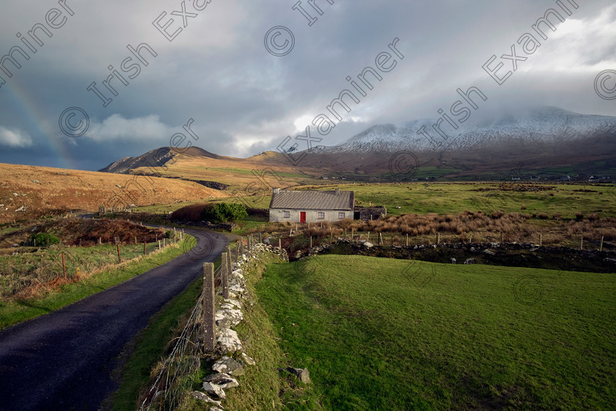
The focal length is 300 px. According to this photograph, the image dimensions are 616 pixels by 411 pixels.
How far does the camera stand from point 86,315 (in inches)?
516

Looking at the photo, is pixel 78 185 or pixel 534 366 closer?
pixel 534 366

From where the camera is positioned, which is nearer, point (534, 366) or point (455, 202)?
point (534, 366)

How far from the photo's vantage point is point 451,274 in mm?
18469

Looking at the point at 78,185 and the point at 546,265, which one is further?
the point at 78,185

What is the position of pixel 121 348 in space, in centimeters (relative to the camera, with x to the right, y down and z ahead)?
(-646, 496, 1030)

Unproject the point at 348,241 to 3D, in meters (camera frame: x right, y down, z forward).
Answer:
(4.18, 3.65, 30.53)

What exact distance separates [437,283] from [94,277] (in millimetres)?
20195

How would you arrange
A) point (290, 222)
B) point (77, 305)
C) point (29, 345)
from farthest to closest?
1. point (290, 222)
2. point (77, 305)
3. point (29, 345)

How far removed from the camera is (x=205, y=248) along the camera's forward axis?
32.1 metres

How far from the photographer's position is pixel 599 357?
28.5ft

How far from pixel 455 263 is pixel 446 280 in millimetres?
8376

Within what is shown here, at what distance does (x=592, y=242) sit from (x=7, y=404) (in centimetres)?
3938

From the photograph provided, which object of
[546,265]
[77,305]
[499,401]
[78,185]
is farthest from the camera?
[78,185]

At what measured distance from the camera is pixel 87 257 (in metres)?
21.7

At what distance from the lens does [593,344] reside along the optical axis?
370 inches

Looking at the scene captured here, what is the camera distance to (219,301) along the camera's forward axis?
10695 mm

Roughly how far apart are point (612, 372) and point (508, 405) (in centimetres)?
352

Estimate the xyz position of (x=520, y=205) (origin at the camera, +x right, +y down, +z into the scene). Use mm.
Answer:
(38491, 66, 53938)

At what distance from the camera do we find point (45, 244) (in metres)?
29.1

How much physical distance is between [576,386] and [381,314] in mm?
5924

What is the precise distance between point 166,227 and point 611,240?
58.0 meters

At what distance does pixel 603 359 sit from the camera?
8.60 meters
